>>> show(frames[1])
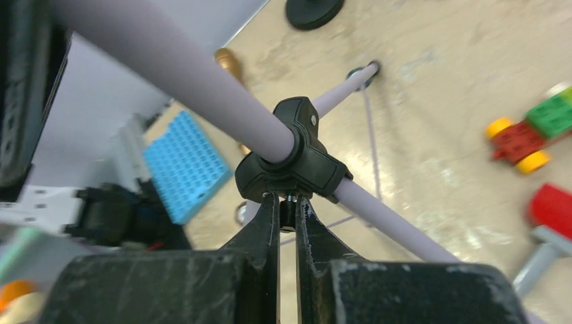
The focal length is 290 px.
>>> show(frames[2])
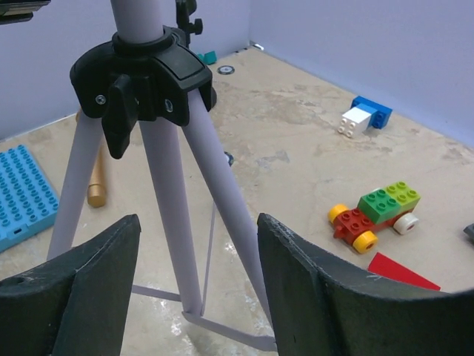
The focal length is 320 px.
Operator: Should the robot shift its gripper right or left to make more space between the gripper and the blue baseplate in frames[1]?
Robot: right
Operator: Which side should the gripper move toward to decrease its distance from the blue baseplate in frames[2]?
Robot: left
